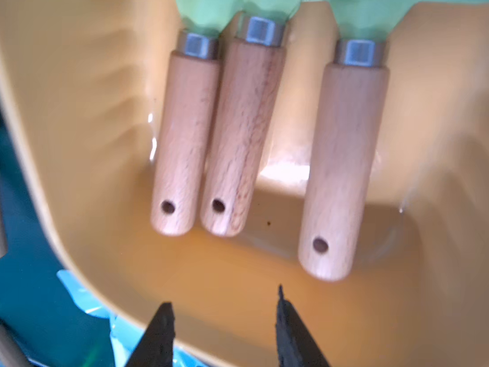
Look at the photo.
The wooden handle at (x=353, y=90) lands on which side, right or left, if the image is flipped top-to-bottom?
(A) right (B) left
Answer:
A
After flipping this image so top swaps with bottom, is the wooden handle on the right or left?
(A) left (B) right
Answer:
B
